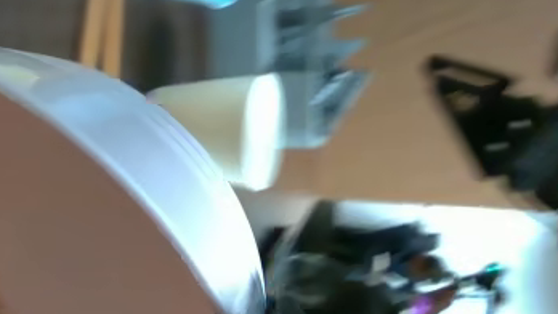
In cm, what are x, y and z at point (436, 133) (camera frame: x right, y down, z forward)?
(30.1, -4.5, 101.4)

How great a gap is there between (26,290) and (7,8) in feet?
0.508

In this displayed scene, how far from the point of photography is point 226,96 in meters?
0.326

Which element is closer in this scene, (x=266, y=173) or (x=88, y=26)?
(x=88, y=26)

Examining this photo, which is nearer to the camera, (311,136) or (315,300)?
(311,136)

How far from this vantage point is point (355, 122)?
1.034 m

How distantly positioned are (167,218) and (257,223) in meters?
0.567

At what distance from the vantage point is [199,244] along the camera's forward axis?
0.074 meters

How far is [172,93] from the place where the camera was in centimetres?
34.7

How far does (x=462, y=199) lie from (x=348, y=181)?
0.729 feet

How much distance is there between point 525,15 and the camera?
3.043 feet

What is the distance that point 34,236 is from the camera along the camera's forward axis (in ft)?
0.415

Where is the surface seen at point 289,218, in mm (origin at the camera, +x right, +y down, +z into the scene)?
(14, 94, 806)

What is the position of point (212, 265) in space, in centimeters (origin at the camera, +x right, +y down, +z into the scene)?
(-1.0, 1.5, 7.4)

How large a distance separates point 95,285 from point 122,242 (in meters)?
0.016

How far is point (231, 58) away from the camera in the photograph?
0.448 meters

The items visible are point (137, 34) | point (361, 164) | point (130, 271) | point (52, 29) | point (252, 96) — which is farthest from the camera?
point (361, 164)

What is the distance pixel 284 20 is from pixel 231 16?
4.5 centimetres

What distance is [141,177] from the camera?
7.1 cm

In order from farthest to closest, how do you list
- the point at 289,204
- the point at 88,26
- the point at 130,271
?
the point at 289,204 → the point at 88,26 → the point at 130,271

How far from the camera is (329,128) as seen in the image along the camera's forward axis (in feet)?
1.702

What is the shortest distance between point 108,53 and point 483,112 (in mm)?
253

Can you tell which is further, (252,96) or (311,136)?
(311,136)
